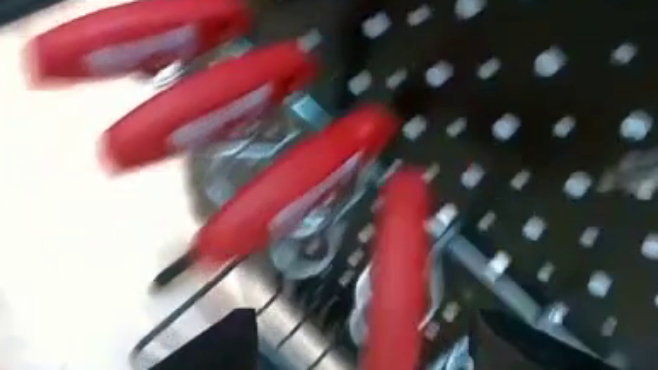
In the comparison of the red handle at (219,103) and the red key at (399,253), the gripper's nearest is the red key.
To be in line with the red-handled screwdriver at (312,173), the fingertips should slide 11 mm left.
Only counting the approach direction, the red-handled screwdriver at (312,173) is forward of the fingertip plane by 61 mm.
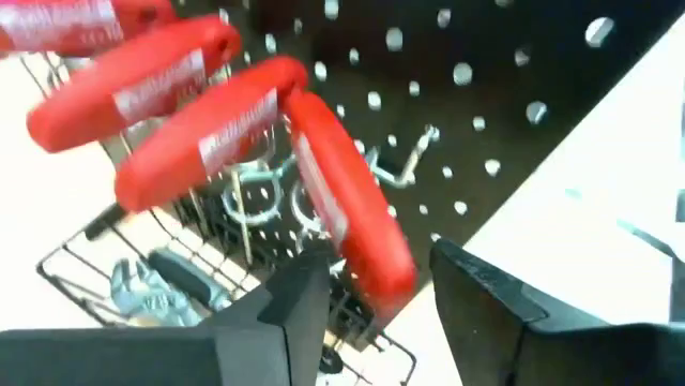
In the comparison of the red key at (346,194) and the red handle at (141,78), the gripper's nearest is the red key.
